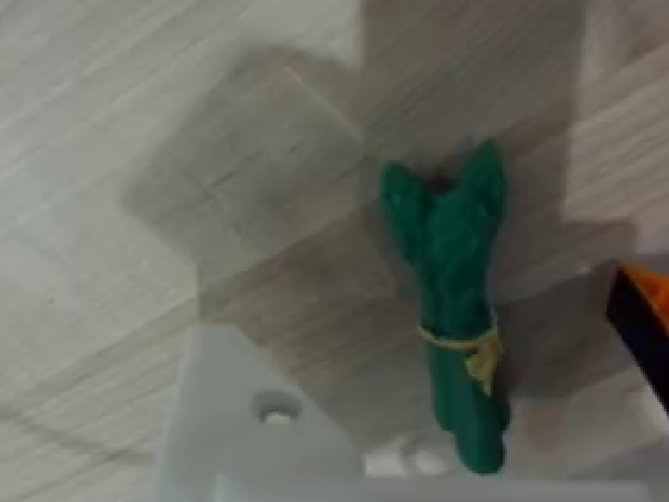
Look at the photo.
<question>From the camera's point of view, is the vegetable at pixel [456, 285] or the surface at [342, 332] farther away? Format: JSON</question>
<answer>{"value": "surface at [342, 332]"}</answer>
